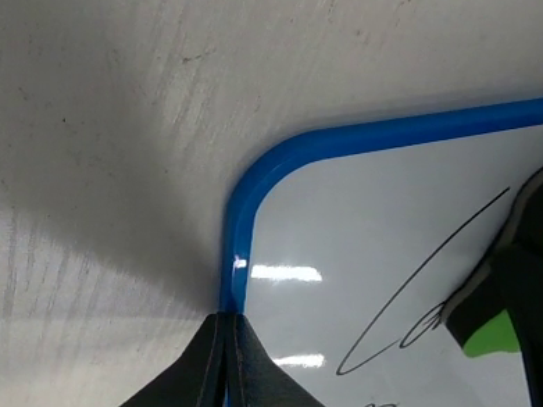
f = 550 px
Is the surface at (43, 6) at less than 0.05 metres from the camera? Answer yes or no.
no

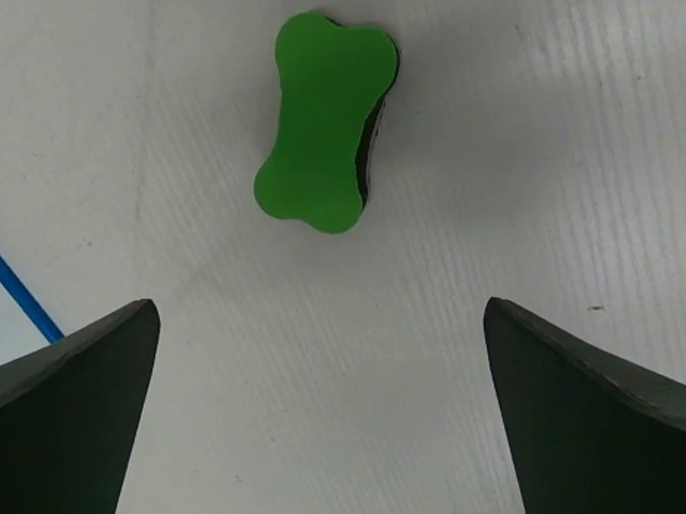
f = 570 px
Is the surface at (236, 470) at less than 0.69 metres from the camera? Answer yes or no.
yes

